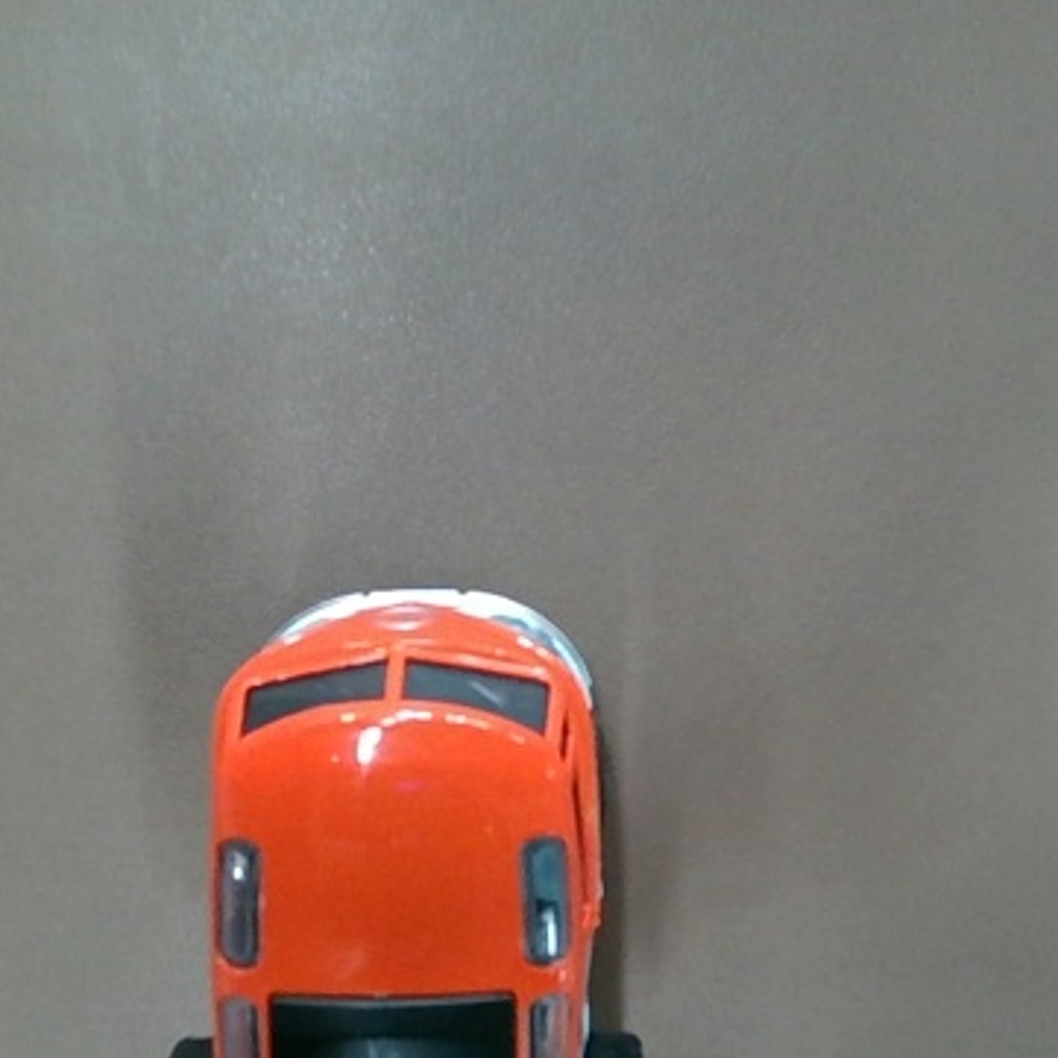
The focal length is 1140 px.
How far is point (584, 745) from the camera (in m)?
0.144
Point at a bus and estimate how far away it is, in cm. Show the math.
Position in the image: (402, 742)
Edge pixels: (212, 973), (587, 973)
Apparent size = 587 - 212 = 375 px
Actual size ≈ 4.2 cm
Distance = focal length · actual size / apparent size = 1140 · 4.2 / 375 = 12.8 cm
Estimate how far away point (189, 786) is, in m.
0.176
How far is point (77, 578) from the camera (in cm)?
17.4
